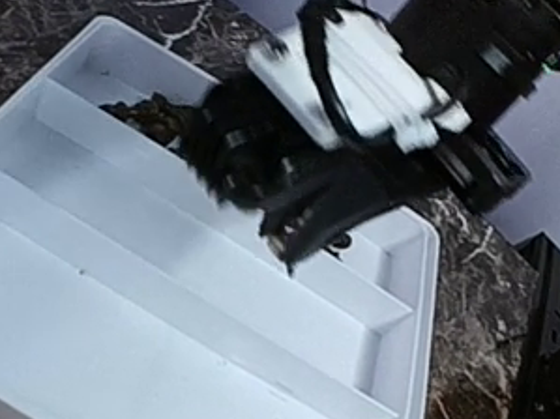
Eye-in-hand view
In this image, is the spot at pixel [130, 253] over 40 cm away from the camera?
No.

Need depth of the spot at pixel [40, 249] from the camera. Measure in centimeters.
Approximately 31.1 cm.

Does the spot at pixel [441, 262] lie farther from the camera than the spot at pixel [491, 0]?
Yes.

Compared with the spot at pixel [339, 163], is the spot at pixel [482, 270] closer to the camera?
No.

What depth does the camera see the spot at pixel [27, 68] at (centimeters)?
Approximately 39.3 cm.

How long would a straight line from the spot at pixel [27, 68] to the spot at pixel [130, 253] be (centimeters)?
Approximately 16.9 cm.

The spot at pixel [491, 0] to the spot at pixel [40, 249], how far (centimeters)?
Approximately 23.9 cm.

